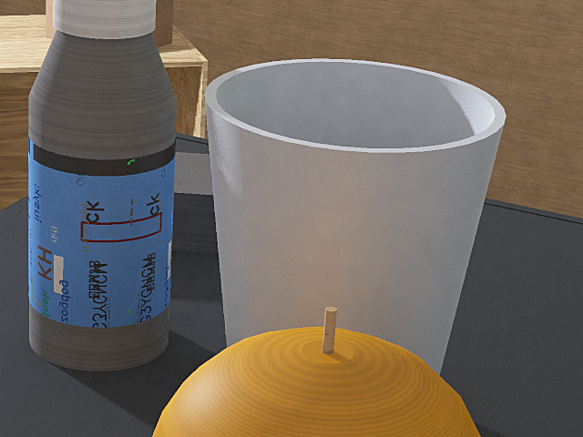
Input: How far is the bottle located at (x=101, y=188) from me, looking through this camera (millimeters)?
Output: 447
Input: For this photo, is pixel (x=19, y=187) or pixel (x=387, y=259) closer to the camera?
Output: pixel (x=387, y=259)
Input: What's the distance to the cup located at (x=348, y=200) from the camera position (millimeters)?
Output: 385
